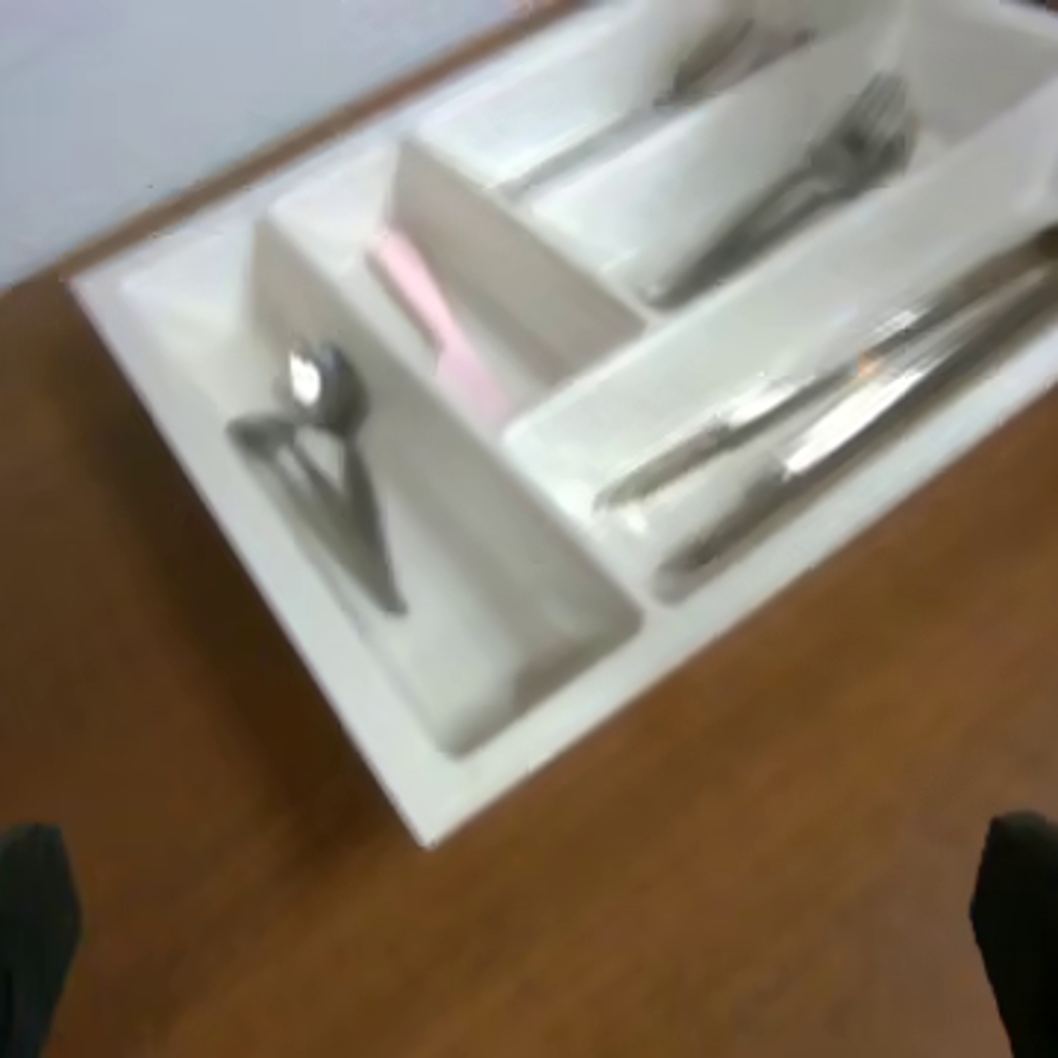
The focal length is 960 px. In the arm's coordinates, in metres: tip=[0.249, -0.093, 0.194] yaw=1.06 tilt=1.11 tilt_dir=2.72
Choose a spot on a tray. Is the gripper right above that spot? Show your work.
Tray: at (468, 792)
Spot straight below the gripper: below the picture
Offset right in the picture ≈ -0.044 m
Offset up in the picture ≈ 0.070 m
Picture right, in the arm's axes = (cos(yaw), sin(yaw)) = (cos(1.06), sin(1.06)) = (0.489, 0.872)
Picture up, in the arm's axes = (-sin(yaw), cos(yaw)) = (-0.872, 0.489)
Move = offset right × picture right + offset up × picture up = -0.044 × (0.489, 0.872) + 0.070 × (-0.872, 0.489) = (-0.083, -0.004) m
Goal = tip + move = (0.249, -0.093) + (-0.083, -0.004) = (0.166, -0.097) m
Distance to move = √((-0.083)² + (-0.004)²) = 0.083 m
Lined up (within 0.02 m)? 0.083 ≥ 0.02, so no
